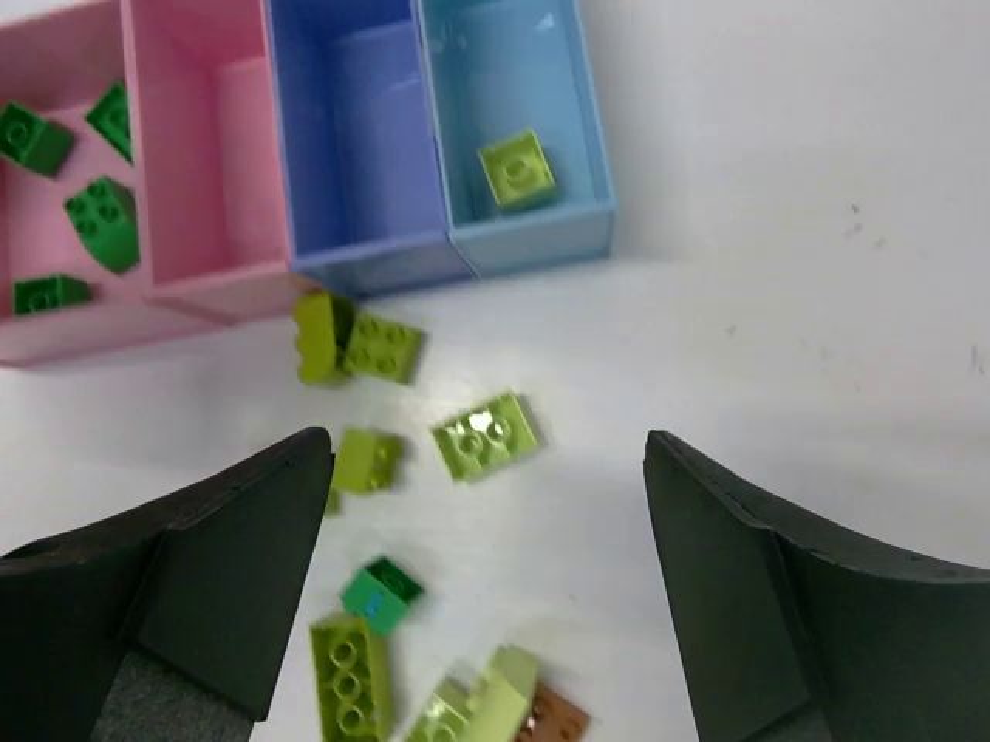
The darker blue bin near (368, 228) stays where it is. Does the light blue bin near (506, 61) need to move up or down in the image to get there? down
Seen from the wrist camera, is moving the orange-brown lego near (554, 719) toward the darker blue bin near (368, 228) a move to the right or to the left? left
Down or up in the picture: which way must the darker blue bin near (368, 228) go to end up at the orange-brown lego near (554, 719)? down
